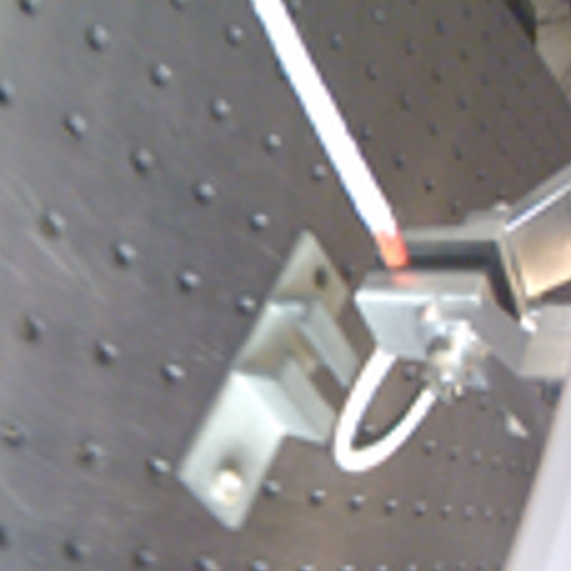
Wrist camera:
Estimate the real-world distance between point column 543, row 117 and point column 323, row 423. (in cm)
around 28.9 centimeters
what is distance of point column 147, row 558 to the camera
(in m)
around 0.170 meters
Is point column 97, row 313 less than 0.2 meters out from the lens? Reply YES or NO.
YES
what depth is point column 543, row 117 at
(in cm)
around 36.9 centimeters
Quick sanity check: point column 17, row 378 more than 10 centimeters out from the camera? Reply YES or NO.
YES
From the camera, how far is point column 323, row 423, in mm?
around 194 millimeters
